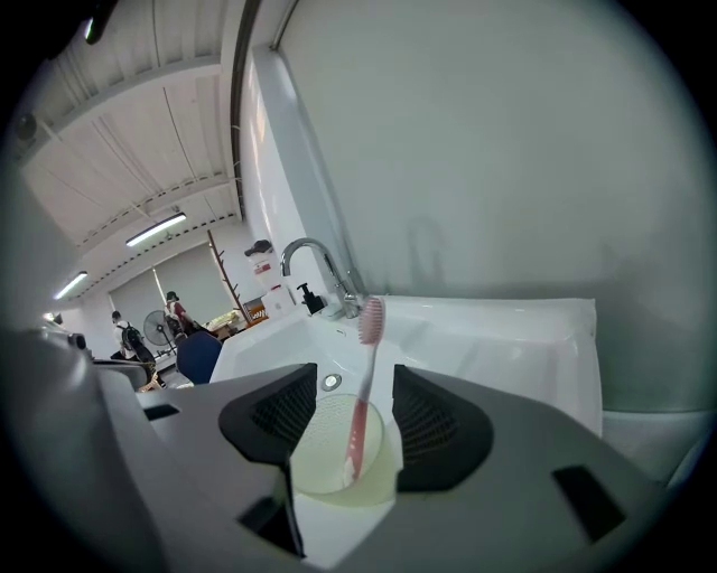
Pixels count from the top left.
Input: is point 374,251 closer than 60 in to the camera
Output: yes
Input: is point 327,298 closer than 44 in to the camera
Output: yes
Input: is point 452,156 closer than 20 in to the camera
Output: yes
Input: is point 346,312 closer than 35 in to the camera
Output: yes
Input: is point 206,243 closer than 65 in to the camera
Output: no
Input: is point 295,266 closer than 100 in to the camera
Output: yes
